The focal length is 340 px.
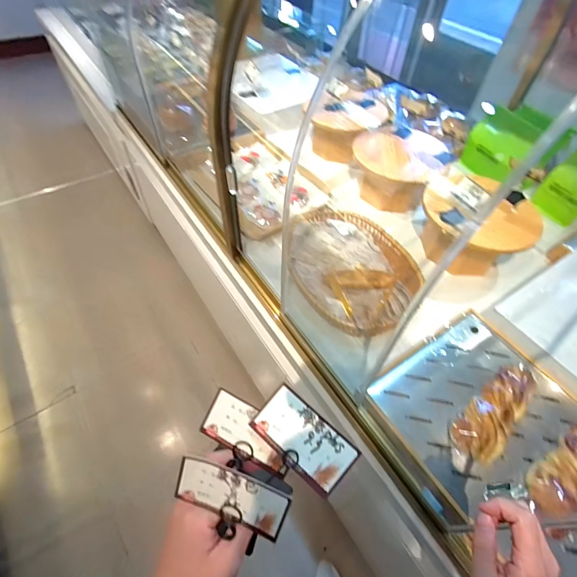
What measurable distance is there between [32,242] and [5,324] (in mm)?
511

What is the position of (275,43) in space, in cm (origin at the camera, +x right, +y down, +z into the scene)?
(-6.4, -122.0, 168.6)

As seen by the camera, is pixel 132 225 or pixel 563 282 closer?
pixel 563 282

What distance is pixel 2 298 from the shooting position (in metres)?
1.641

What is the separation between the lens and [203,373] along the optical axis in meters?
1.469

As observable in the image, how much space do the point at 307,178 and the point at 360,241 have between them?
0.931 ft

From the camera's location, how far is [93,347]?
58.61 inches

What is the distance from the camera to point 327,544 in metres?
1.102

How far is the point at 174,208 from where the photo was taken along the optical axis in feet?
4.018

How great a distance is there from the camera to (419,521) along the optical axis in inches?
22.29

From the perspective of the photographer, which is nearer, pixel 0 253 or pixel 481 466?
pixel 481 466

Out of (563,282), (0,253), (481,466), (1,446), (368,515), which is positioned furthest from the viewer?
(0,253)

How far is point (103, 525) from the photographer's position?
112.3cm

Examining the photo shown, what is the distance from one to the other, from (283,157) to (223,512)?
105.5cm

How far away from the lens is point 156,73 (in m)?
1.660

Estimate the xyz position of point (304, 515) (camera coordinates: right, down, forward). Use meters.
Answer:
(0.055, 0.766, 1.144)

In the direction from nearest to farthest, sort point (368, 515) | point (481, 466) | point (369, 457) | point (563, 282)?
point (481, 466)
point (369, 457)
point (563, 282)
point (368, 515)

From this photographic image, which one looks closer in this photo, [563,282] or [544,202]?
[563,282]

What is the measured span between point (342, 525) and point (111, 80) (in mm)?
1809

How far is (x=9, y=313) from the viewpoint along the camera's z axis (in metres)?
1.582

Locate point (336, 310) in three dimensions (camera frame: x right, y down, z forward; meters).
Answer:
(0.109, 0.049, 0.763)

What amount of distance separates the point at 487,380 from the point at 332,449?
522 millimetres

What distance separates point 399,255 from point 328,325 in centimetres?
27.1
